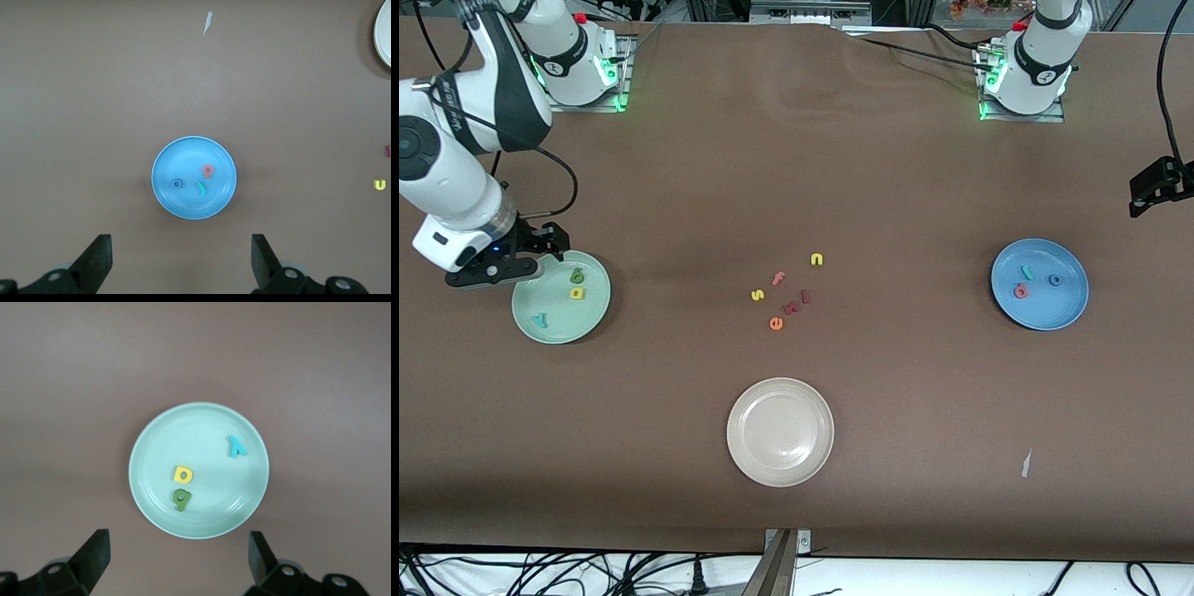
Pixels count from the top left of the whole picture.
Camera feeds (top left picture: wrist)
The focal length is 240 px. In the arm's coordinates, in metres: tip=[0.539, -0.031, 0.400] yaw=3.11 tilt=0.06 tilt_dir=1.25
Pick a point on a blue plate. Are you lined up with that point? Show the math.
Blue plate: pixel (189, 156)
Where the gripper would land: (195, 152)
Offset right in the image ≈ -0.014 m
Offset up in the image ≈ -0.010 m
Image right, in the arm's axes = (cos(yaw), sin(yaw)) = (cos(3.11), sin(3.11)) = (-1.000, 0.032)
Image up, in the arm's axes = (-sin(yaw), cos(yaw)) = (-0.032, -1.000)
Move = offset right * image right + offset up * image up = -0.014 * (-1.000, 0.032) + (-0.010) * (-0.032, -1.000) = (0.014, 0.010) m
New position = tip + move = (0.539, -0.031) + (0.014, 0.010) = (0.553, -0.021) m
Length of the move = sqrt(0.014^2 + 0.010^2) = 0.017 m
Lined up (within 0.02 m)? 0.017 < 0.02, so yes
